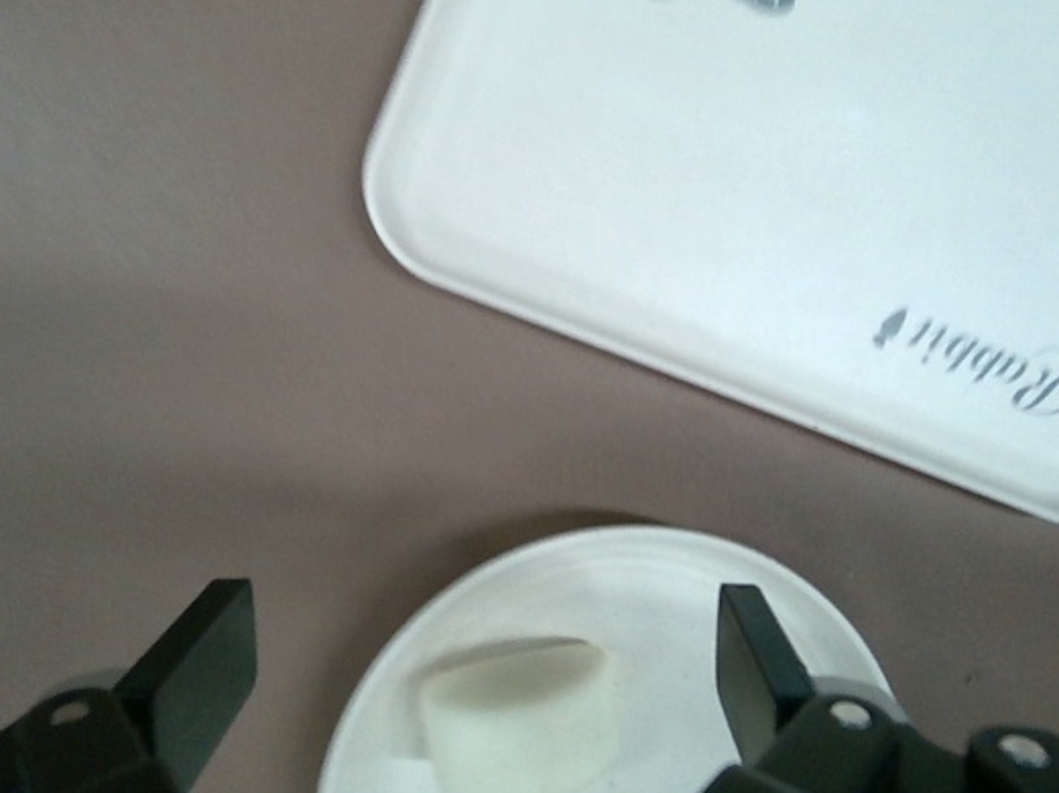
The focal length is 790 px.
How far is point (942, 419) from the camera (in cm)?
28.0
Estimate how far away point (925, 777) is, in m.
0.099
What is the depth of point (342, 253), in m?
0.259
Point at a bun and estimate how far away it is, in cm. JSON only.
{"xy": [511, 714], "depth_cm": 24.1}
